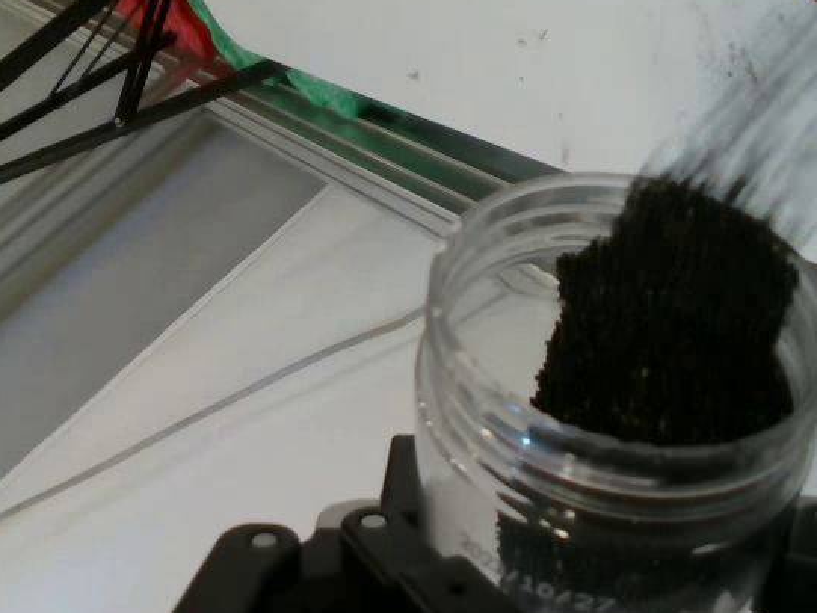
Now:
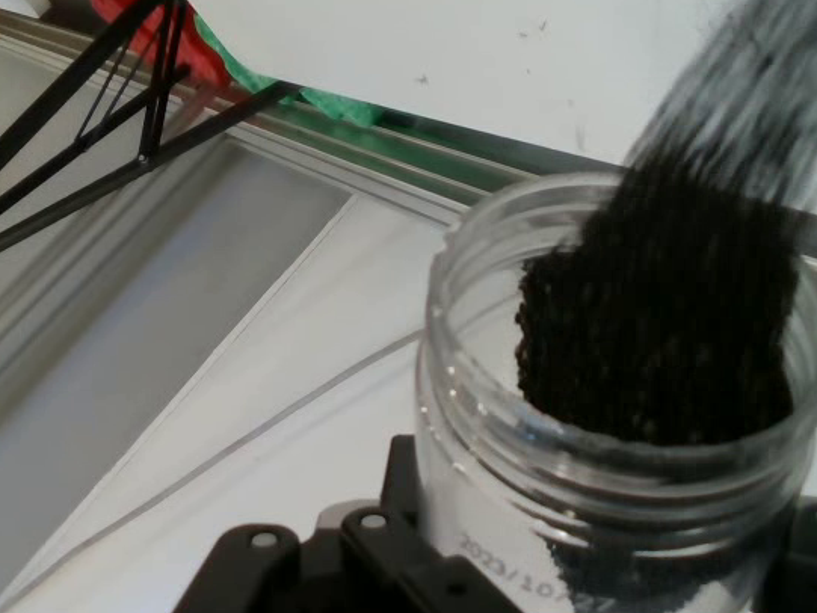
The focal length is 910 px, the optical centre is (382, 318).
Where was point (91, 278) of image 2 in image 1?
[51, 238]
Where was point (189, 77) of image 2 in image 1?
[174, 46]
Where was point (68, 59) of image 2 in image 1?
[50, 13]
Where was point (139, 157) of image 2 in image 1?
[115, 120]
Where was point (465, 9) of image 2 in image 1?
[467, 10]
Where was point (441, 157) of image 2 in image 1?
[422, 156]
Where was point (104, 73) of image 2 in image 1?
[87, 31]
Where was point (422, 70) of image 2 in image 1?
[415, 66]
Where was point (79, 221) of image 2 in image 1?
[44, 178]
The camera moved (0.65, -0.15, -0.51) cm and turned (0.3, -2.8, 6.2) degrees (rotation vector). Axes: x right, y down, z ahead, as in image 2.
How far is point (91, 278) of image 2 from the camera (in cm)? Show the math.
In image 1: (51, 238)
Lens distortion: small
Corrected for the turn = (51, 238) rotated by (-0.3, 2.8, -6.2) degrees = (94, 277)
Disparity in x = 94 − 91 = 3 px, too small to triangulate
Estimated depth ≈ 114.9 cm
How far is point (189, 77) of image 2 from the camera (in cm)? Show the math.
In image 1: (174, 46)
Lens distortion: small
Corrected for the turn = (174, 46) rotated by (-0.3, 2.8, -6.2) degrees = (193, 75)
Disparity in x = 193 − 189 = 4 px, too small to triangulate
Estimated depth ≈ 118.1 cm
